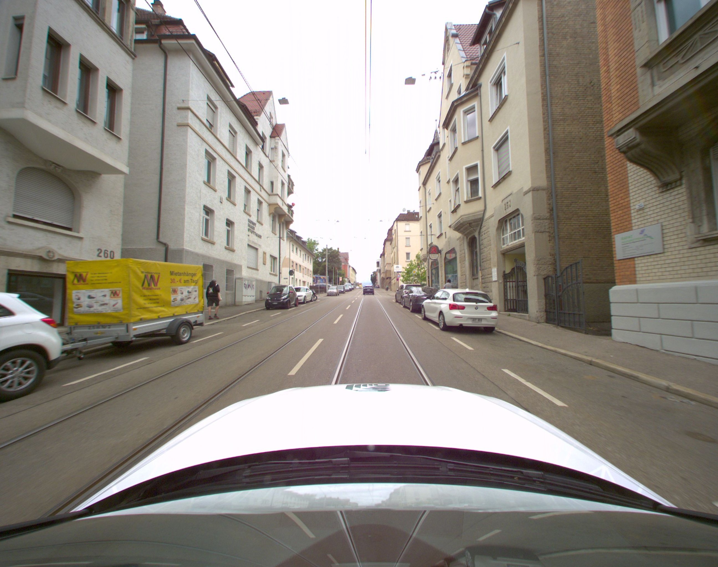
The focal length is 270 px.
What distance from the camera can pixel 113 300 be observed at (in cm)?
583

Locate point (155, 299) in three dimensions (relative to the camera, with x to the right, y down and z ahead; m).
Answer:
(-5.07, 0.42, 6.55)

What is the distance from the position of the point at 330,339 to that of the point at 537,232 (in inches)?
324

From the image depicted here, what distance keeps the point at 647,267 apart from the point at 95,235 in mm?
15320

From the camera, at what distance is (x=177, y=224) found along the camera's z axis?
13182mm

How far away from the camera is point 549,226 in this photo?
9703 millimetres

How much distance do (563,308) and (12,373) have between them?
40.8ft

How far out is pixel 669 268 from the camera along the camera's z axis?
17.6 ft

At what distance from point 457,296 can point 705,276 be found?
17.3ft

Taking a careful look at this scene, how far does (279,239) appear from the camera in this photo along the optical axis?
2740 centimetres

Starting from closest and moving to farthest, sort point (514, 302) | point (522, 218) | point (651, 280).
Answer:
point (651, 280) → point (522, 218) → point (514, 302)

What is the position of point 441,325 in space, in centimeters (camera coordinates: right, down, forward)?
(264, 148, 921)

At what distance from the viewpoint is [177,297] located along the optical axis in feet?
23.9

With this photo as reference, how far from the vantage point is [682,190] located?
16.8ft

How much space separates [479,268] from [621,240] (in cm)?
900

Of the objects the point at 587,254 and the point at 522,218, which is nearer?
the point at 587,254

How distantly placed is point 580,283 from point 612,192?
401 cm

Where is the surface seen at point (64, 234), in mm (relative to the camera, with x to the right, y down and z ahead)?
(-8857, -1372, 7957)

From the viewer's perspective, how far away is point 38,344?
421 cm

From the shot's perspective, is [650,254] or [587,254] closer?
[650,254]

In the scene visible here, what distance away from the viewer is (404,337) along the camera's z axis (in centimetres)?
765

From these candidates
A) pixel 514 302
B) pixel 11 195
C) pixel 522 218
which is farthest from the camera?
pixel 514 302
